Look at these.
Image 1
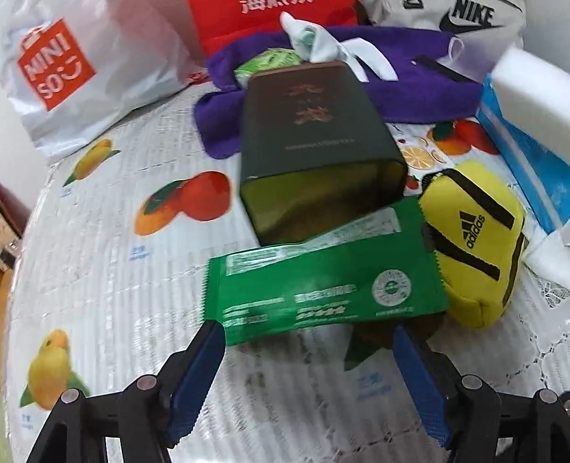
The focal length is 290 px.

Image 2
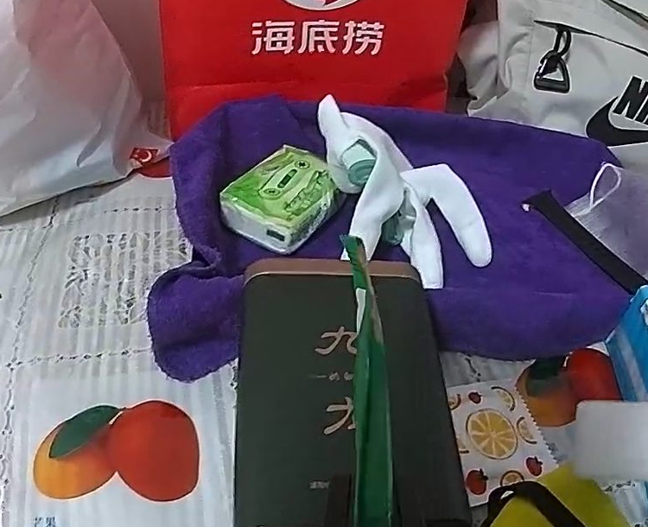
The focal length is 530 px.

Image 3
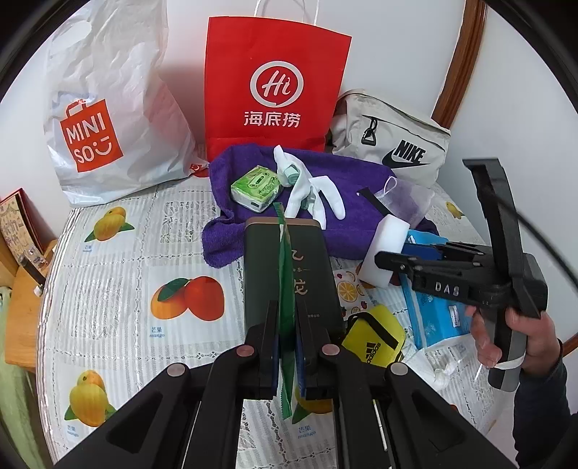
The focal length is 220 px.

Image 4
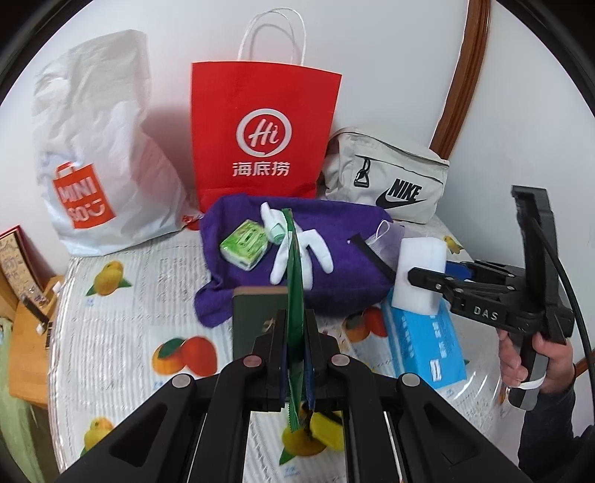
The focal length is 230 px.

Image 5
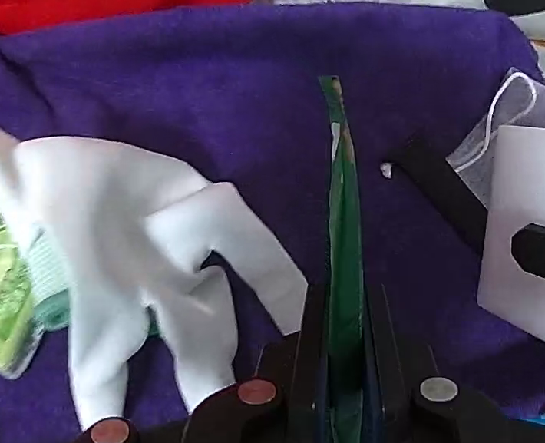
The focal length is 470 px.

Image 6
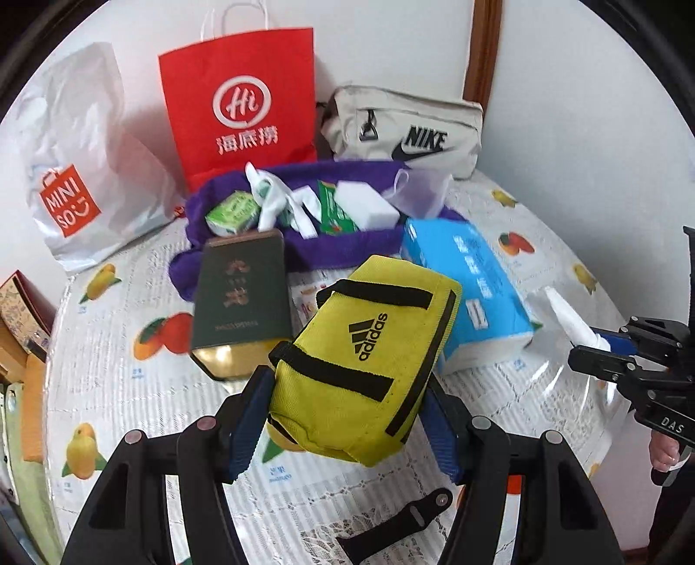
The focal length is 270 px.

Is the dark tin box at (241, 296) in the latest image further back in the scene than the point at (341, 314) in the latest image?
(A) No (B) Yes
B
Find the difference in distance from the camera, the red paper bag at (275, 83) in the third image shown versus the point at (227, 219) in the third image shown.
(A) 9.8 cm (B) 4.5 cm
B
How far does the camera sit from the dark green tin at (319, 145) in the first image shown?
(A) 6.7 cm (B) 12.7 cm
B
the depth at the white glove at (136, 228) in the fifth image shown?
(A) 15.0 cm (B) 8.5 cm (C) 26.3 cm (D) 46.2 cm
A
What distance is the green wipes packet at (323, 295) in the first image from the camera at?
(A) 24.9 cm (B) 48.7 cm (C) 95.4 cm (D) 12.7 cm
D
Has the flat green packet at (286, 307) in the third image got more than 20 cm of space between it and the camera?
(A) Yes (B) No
B
